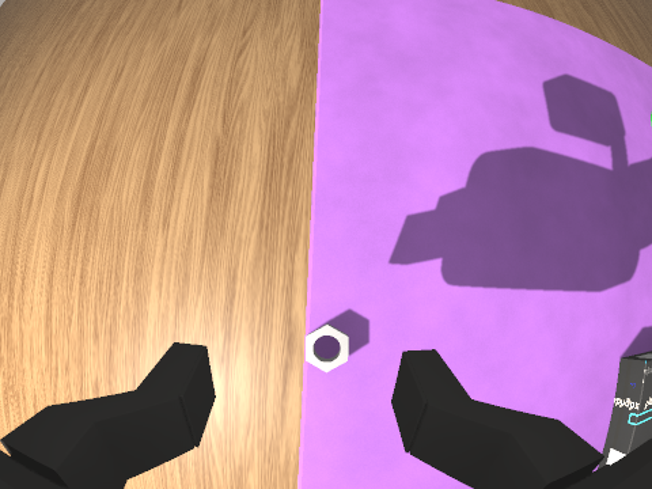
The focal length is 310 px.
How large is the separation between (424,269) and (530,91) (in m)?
0.156

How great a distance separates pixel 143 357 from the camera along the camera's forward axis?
0.773 meters

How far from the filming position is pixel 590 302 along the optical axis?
0.475 ft

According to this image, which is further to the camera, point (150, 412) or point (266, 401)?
point (266, 401)

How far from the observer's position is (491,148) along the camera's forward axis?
164 mm

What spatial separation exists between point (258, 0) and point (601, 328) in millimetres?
1475

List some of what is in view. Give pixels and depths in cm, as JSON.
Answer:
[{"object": "nut", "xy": [315, 359], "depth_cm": 13.5}]

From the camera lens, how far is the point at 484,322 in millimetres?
146

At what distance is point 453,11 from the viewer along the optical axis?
0.620ft

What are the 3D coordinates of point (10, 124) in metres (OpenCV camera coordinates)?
(-1.715, -0.668, 0.999)

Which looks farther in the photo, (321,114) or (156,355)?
(156,355)

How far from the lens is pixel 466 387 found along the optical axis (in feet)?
0.458

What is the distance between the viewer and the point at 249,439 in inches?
28.58

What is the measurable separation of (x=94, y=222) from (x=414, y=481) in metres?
1.123

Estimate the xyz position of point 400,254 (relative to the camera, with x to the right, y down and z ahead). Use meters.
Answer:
(0.037, 0.005, 0.154)

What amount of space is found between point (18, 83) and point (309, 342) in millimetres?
2322

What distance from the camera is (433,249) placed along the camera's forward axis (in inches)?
6.06

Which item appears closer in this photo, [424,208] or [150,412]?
[150,412]
